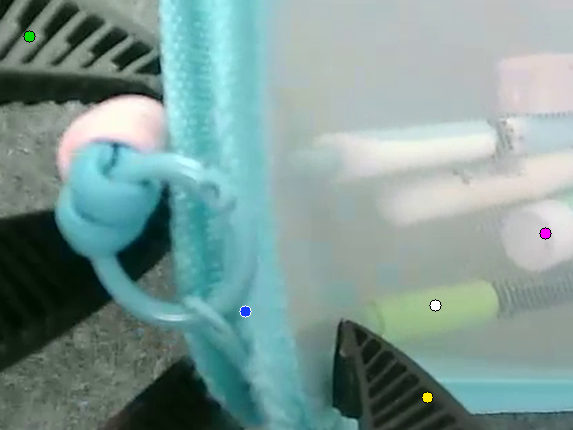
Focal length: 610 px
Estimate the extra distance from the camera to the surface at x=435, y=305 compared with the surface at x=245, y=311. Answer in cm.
8.4 centimetres

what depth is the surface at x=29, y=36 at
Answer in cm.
11.2 centimetres

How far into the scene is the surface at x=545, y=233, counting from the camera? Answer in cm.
19.8 centimetres

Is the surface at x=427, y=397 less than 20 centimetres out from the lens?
yes

